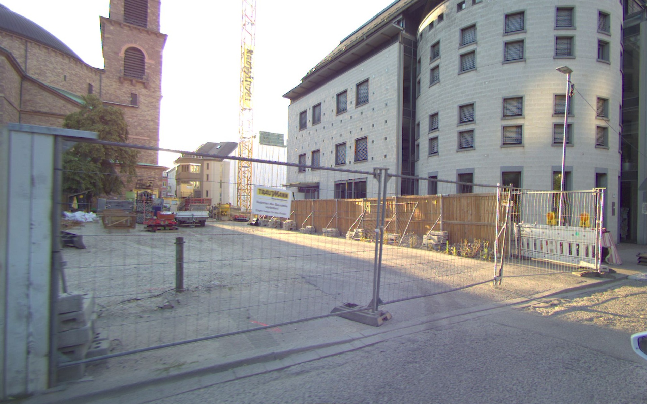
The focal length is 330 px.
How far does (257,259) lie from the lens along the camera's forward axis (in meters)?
8.43

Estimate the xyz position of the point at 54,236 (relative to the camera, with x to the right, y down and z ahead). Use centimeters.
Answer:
(-220, 25, 268)

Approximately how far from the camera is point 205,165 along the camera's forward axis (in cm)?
7979

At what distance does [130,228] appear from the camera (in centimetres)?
1815

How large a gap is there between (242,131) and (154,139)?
46.9 ft

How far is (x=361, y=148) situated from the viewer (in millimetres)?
22040

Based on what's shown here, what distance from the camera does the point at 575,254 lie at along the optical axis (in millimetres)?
8921

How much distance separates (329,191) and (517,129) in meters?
13.3

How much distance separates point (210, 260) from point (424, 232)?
24.4ft

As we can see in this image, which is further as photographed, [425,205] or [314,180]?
[314,180]

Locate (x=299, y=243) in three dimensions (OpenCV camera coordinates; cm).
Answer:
(-90, 131, 1148)

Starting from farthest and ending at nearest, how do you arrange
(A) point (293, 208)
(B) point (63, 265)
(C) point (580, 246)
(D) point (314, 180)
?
1. (D) point (314, 180)
2. (A) point (293, 208)
3. (C) point (580, 246)
4. (B) point (63, 265)

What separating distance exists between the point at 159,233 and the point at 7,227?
44.3 feet

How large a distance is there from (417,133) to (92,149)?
29072 millimetres

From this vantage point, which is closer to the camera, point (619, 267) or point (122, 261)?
point (122, 261)

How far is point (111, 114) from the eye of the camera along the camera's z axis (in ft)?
105

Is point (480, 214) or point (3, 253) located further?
point (480, 214)

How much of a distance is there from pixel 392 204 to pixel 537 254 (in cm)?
608

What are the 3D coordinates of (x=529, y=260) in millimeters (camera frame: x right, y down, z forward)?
(5761, 1531, 9368)

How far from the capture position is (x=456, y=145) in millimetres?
16164

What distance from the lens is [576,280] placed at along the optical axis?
23.5ft

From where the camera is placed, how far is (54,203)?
263 cm

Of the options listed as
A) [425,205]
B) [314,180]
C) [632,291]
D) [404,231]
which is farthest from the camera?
[314,180]
